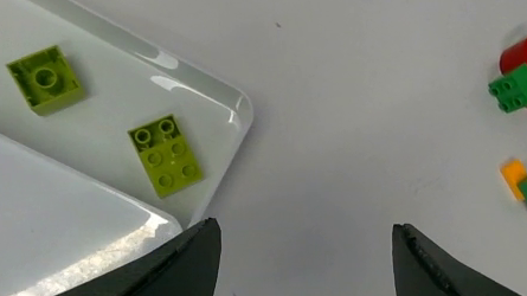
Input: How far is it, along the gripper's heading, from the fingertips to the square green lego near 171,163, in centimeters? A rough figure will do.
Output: 12 cm or so.
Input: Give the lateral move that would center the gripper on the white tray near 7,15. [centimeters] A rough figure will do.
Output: 20 cm left or so.
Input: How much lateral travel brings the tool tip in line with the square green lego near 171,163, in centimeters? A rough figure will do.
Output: My estimate is 10 cm left.
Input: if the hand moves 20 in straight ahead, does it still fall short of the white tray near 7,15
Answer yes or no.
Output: no
